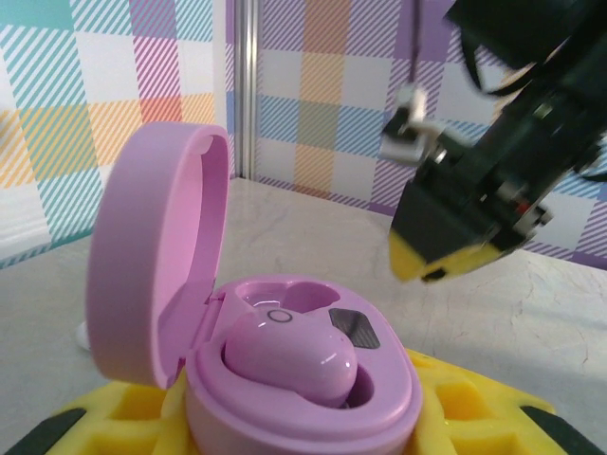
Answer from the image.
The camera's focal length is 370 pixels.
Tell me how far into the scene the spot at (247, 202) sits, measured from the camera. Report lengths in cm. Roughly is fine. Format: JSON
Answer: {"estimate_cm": 66}
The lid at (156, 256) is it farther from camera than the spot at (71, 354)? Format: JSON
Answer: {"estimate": false}
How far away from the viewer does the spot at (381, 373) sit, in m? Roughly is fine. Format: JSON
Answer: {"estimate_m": 0.06}
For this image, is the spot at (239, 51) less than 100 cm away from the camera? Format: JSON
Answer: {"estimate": true}
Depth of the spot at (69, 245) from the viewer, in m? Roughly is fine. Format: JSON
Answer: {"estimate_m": 0.48}
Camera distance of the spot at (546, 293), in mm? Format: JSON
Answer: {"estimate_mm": 454}
